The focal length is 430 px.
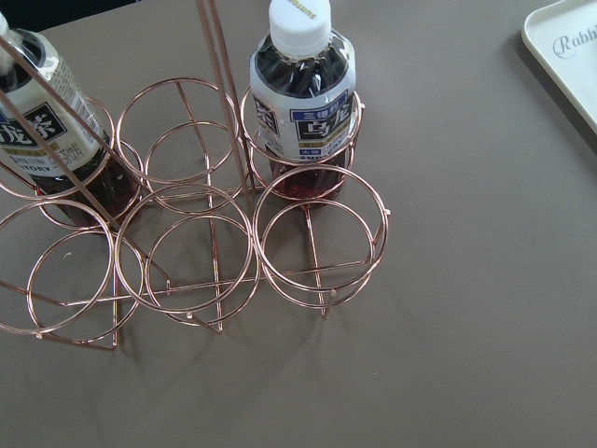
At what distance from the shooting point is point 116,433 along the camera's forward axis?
0.34 meters

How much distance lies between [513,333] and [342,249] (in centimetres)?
15.9

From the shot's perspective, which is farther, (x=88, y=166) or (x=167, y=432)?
(x=167, y=432)

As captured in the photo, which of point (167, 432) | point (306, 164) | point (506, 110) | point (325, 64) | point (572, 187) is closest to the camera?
point (325, 64)

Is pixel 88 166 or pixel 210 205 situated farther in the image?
pixel 210 205

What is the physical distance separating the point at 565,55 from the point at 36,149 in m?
0.51

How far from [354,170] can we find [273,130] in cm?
16.2

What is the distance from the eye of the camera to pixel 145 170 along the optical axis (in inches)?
16.13

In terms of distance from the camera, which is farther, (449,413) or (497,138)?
(497,138)

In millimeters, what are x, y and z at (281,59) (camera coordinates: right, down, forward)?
(-9, -88, 230)

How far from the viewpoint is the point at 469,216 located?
40.2 centimetres

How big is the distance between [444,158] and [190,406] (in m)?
0.32

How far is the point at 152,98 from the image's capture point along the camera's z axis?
44.9cm

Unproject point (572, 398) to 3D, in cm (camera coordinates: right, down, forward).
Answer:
(22.0, 13.8, 34.7)

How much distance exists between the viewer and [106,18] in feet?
1.60

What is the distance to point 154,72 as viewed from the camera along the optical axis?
0.46 meters

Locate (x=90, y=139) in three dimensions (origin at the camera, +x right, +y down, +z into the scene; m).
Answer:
(-0.141, -0.059, 0.293)

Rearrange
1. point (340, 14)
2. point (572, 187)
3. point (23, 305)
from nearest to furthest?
point (23, 305)
point (572, 187)
point (340, 14)

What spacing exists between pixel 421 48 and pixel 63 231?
407 mm

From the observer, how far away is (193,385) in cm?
35.2

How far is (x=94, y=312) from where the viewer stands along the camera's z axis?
0.37 meters

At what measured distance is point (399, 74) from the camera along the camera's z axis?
0.46 metres

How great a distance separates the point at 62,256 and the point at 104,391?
0.13 metres
